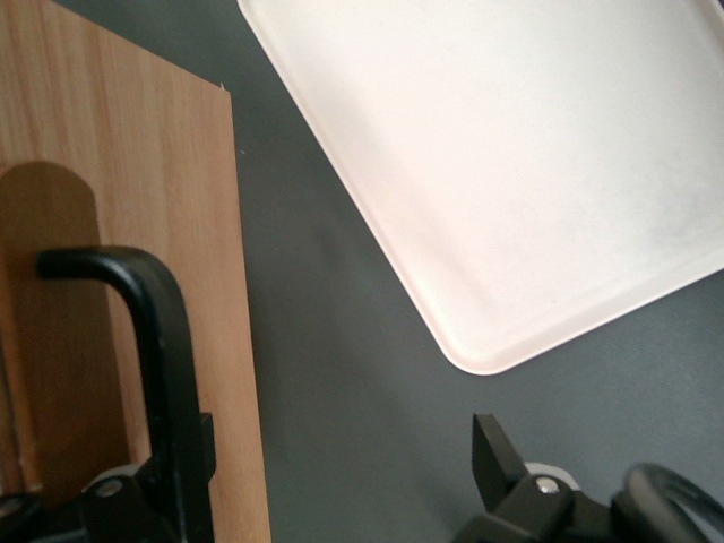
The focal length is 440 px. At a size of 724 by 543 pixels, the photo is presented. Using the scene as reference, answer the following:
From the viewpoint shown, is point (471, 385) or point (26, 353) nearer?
point (26, 353)

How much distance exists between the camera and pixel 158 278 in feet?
0.342

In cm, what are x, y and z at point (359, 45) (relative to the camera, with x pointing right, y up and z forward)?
(-0.6, 17.5, 33.5)

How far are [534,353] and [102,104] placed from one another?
0.318 metres

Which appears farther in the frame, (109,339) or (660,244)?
(660,244)

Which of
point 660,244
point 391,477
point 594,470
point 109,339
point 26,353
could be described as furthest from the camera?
point 391,477

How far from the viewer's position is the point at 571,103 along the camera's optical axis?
1.010 ft

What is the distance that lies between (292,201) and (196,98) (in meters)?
0.188

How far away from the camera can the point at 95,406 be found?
0.124 meters

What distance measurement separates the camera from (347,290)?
0.370 m

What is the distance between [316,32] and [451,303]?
9.45 inches

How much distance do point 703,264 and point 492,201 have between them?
0.152 metres

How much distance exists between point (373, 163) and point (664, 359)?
0.265 meters

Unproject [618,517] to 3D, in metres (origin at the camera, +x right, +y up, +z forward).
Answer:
(0.052, -0.051, 0.090)

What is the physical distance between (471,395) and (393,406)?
6.8 centimetres

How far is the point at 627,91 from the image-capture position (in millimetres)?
299

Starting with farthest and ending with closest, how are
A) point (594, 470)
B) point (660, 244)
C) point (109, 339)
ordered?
point (594, 470)
point (660, 244)
point (109, 339)

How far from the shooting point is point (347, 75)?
34.0cm

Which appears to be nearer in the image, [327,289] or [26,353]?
[26,353]

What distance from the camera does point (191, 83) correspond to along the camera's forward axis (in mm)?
180

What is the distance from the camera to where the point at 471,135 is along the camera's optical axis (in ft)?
1.071

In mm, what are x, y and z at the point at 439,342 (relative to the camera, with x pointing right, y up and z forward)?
(58, -57, 354)

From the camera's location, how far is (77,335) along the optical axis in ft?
0.389
